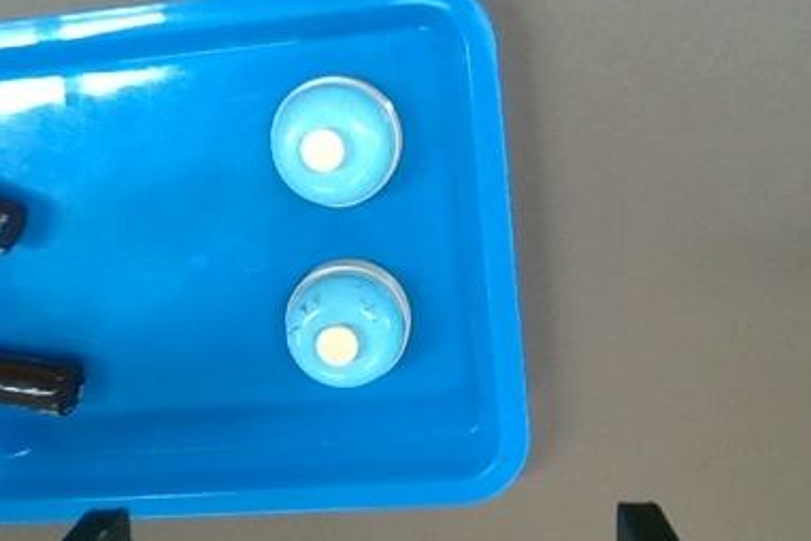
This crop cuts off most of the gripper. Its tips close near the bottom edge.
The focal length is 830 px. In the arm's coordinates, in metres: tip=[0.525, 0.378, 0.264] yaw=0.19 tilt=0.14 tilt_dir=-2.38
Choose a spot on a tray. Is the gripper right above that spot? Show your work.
Tray: at (499, 239)
Where the gripper would land: (464, 239)
Error right in the image ≈ 0.019 m
Error up in the image ≈ 0.007 m
Image right, in the arm's axes = (cos(yaw), sin(yaw)) = (cos(0.19), sin(0.19)) = (0.982, 0.189)
Image up, in the arm's axes = (-sin(yaw), cos(yaw)) = (-0.189, 0.982)
Move = error right × image right + error up × image up = 0.019 × (0.982, 0.189) + 0.007 × (-0.189, 0.982) = (0.017, 0.010) m
New position = tip + move = (0.525, 0.378) + (0.017, 0.010) = (0.542, 0.388) m
Length of the move = √(0.017² + 0.010²) = 0.01972 m
Lined up (within 0.02 m)? 0.01972 < 0.02, so yes
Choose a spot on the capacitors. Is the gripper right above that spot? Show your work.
Capacitors: at (20, 382)
Where the gripper would land: (464, 239)
Error right in the image ≈ -0.228 m
Error up in the image ≈ -0.071 m
Image right, in the arm's axes = (cos(yaw), sin(yaw)) = (cos(0.19), sin(0.19)) = (0.982, 0.189)
Image up, in the arm's axes = (-sin(yaw), cos(yaw)) = (-0.189, 0.982)
Move = error right × image right + error up × image up = -0.228 × (0.982, 0.189) + (-0.071) × (-0.189, 0.982) = (-0.210, -0.113) m
New position = tip + move = (0.525, 0.378) + (-0.210, -0.113) = (0.315, 0.265) m
Length of the move = √((-0.210)² + (-0.113)²) = 0.238 m
Lined up (within 0.02 m)? 0.238 ≥ 0.02, so no
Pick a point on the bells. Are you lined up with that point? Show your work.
Bells: at (328, 145)
Where the gripper would land: (464, 239)
Error right in the image ≈ -0.058 m
Error up in the image ≈ 0.052 m
Image right, in the arm's axes = (cos(yaw), sin(yaw)) = (cos(0.19), sin(0.19)) = (0.982, 0.189)
Image up, in the arm's axes = (-sin(yaw), cos(yaw)) = (-0.189, 0.982)
Move = error right × image right + error up × image up = -0.058 × (0.982, 0.189) + 0.052 × (-0.189, 0.982) = (-0.067, 0.040) m
New position = tip + move = (0.525, 0.378) + (-0.067, 0.040) = (0.458, 0.418) m
Length of the move = √((-0.067)² + 0.040²) = 0.078 m
Lined up (within 0.02 m)? 0.078 ≥ 0.02, so no
